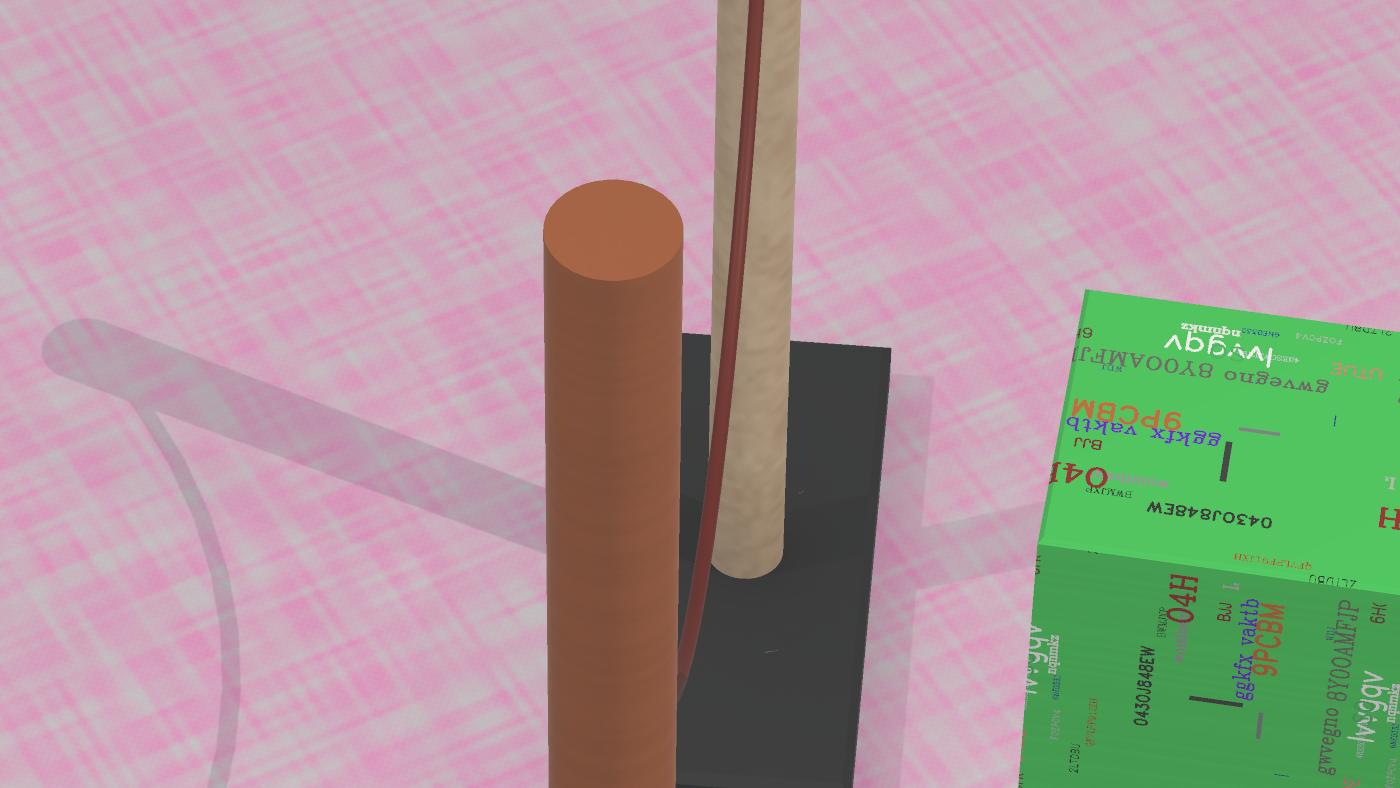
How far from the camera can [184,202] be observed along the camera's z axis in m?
1.433

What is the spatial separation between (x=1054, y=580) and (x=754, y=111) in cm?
26.6

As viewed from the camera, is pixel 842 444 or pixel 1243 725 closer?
pixel 1243 725

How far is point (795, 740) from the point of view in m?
1.308

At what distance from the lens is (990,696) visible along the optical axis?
133.6 cm

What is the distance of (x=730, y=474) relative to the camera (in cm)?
131.4

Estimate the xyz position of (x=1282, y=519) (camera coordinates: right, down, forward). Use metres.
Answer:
(0.090, 0.019, 0.960)

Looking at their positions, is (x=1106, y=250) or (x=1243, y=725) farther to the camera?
(x=1106, y=250)

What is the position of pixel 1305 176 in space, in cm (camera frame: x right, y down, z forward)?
(14.0, -5.0, 144.3)

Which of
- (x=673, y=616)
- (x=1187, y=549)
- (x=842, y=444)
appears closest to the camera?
(x=673, y=616)

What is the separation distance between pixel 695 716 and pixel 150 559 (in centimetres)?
13.2

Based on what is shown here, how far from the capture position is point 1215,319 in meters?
0.989

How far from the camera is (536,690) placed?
1336 millimetres

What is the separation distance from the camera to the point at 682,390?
137.5 cm

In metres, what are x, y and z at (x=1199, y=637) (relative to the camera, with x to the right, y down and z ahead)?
(0.078, 0.038, 0.967)

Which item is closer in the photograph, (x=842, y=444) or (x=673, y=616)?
(x=673, y=616)

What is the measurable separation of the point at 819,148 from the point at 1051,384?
0.090 meters

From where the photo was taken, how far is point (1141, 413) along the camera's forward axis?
3.198 feet

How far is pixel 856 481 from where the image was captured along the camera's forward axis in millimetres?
1357

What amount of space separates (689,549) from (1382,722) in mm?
386

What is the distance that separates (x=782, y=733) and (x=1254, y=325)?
13.35 inches

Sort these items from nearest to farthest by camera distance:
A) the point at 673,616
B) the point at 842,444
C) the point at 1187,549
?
the point at 673,616 < the point at 1187,549 < the point at 842,444

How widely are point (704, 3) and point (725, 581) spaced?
0.637ft
